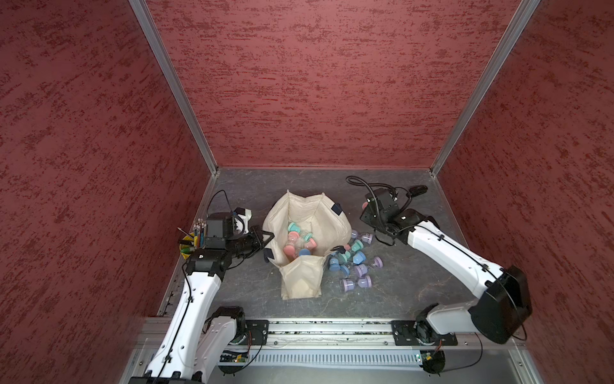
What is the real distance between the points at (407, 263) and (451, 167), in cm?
55.1
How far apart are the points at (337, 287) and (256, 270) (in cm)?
31.1
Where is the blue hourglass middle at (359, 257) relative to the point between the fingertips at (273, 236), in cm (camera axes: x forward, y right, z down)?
13.5, 30.8, 11.0
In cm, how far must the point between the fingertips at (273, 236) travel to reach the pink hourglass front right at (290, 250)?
14.2
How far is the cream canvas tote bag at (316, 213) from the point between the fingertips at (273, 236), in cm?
25.5
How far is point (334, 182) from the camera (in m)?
1.17
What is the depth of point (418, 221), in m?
0.56
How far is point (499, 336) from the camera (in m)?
0.43
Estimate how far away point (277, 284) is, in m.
0.85
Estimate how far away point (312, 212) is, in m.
0.94
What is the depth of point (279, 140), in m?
1.13
